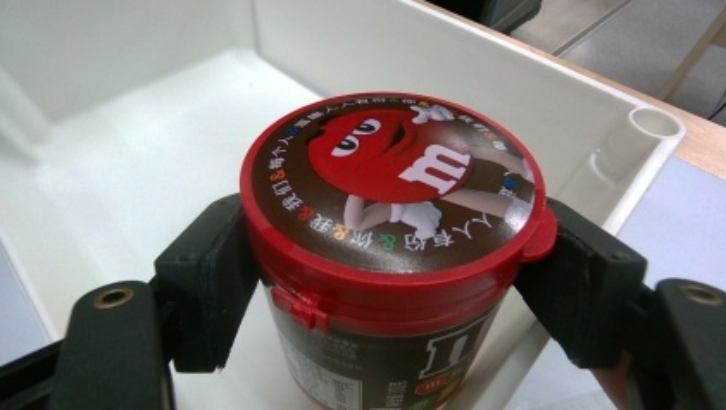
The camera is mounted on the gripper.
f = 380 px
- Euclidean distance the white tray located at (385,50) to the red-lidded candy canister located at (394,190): 16.4 centimeters
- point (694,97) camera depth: 140.7 centimeters
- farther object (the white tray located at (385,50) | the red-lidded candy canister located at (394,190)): The white tray
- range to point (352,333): 6.9 centimeters
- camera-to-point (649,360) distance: 6.3 centimeters
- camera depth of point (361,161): 8.1 centimeters
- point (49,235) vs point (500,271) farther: Point (49,235)
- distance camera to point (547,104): 16.5 centimeters
